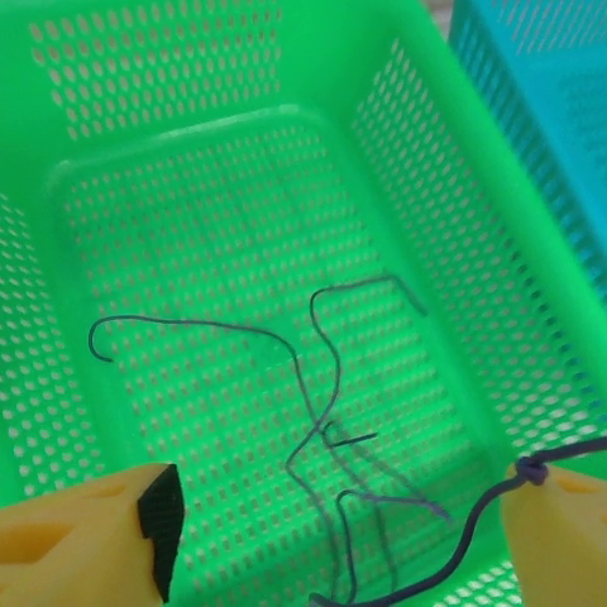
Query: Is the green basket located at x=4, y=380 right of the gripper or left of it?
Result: Left
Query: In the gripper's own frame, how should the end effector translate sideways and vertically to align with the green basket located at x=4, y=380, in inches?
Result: Left: 5.0 inches and down: 1.4 inches
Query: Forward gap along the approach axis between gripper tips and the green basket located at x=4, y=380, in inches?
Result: 3.4 inches
